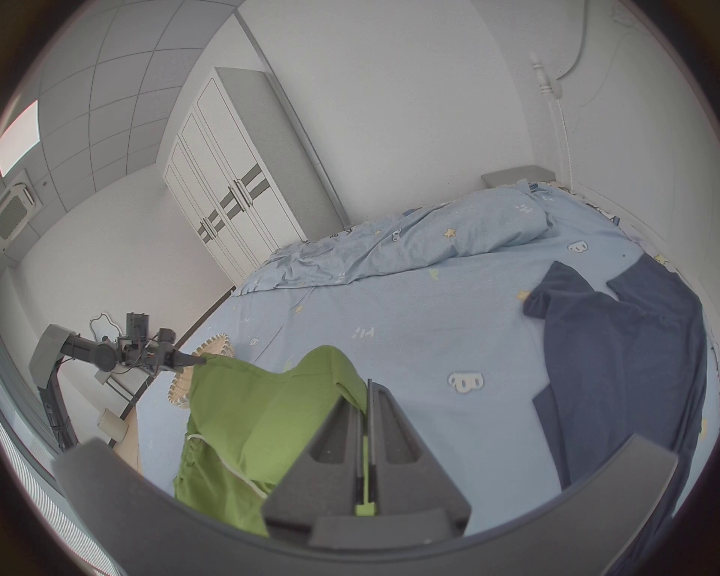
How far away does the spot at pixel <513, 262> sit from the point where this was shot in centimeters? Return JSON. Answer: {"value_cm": 37.2}
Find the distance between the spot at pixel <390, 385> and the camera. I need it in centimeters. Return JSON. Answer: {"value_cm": 29.3}
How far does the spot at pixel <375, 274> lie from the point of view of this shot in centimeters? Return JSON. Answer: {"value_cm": 58.3}
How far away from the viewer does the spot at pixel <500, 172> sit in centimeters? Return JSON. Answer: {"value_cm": 97.5}
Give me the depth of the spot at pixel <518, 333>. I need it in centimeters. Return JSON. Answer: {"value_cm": 25.3}
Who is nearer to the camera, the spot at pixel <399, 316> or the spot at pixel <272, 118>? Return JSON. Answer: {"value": "spot at pixel <399, 316>"}
